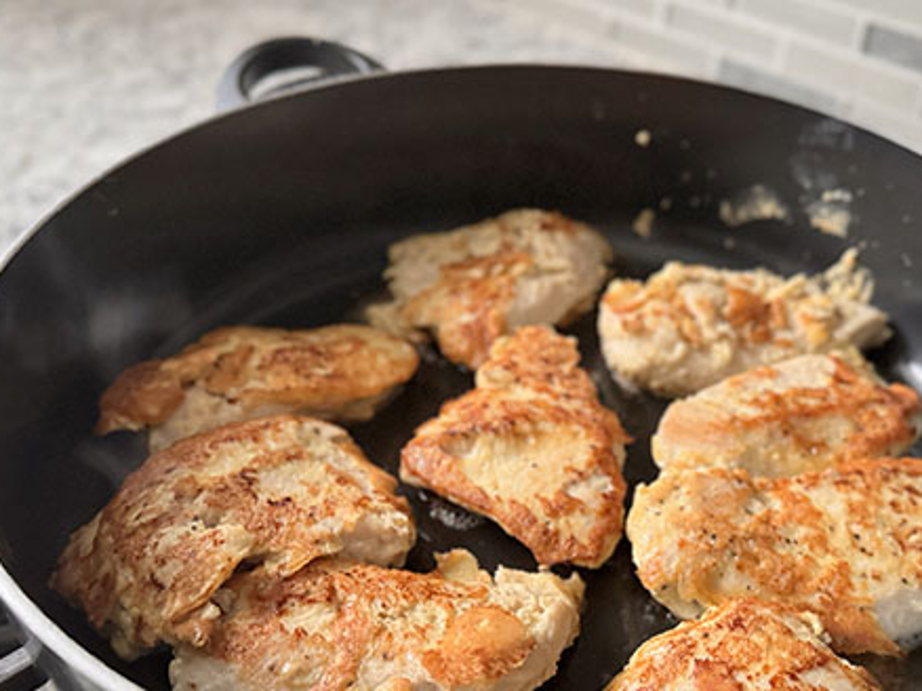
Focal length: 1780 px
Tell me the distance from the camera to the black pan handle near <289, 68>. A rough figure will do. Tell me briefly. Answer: About 0.67 m from the camera.
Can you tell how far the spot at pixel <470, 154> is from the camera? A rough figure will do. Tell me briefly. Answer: Estimated at 0.68 m.
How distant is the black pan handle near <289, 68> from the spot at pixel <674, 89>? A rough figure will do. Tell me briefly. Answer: Looks like 0.14 m.
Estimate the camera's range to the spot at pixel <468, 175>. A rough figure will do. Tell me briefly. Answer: Somewhere near 0.68 m.
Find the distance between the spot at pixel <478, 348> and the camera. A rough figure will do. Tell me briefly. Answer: I'd say 0.63 m.
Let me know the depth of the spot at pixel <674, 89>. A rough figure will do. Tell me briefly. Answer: Estimated at 0.67 m.
